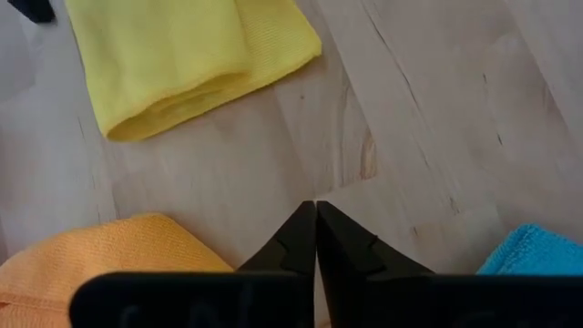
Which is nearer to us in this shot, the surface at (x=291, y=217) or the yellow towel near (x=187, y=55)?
Going with the surface at (x=291, y=217).
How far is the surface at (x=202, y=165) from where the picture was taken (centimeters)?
Around 19.4 centimeters.
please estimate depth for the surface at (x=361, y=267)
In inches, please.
2.4 inches from the camera.
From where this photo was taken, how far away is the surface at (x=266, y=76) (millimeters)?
Around 184 millimeters.
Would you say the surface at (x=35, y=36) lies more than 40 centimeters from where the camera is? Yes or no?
No
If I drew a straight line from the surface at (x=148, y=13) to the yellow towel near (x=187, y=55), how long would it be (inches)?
Approximately 1.8 inches.
